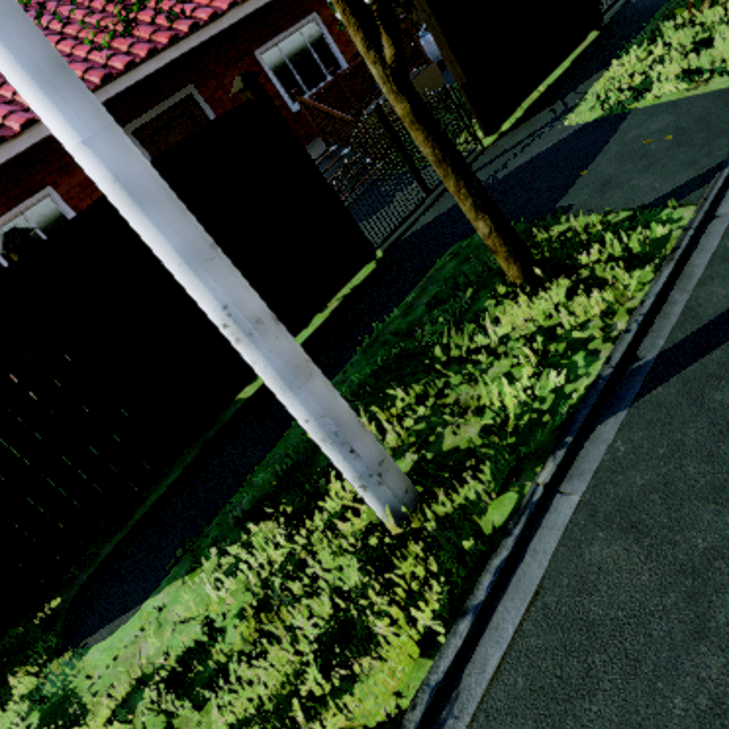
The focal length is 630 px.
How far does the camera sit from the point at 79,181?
11.2 m

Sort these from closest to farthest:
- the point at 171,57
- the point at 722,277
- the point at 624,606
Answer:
the point at 624,606 → the point at 722,277 → the point at 171,57

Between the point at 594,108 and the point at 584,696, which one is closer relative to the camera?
the point at 584,696

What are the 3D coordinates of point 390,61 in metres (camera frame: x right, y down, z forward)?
(0.20, -2.17, 4.37)

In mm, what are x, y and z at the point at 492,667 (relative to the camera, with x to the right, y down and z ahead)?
(642, 1472, 3097)

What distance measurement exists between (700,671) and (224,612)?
3.07 m

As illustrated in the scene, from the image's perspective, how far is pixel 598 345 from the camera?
4.41 m

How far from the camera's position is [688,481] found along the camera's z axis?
316 cm

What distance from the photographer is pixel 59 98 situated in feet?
9.09

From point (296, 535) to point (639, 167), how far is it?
4.79m

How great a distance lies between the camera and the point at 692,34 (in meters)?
7.83

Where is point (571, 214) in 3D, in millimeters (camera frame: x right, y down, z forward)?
(2035, -1470, 5891)

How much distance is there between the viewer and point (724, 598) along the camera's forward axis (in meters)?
2.63

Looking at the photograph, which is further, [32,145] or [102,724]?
[32,145]

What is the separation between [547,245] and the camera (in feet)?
18.6

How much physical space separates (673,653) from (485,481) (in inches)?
57.5

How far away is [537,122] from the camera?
28.8 ft

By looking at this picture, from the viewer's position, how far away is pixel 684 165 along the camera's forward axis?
5599 mm

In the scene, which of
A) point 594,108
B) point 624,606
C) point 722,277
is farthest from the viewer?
point 594,108

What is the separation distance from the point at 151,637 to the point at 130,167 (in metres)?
3.50

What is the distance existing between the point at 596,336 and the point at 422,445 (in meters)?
1.51

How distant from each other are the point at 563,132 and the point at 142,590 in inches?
277

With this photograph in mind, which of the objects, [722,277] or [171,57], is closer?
[722,277]
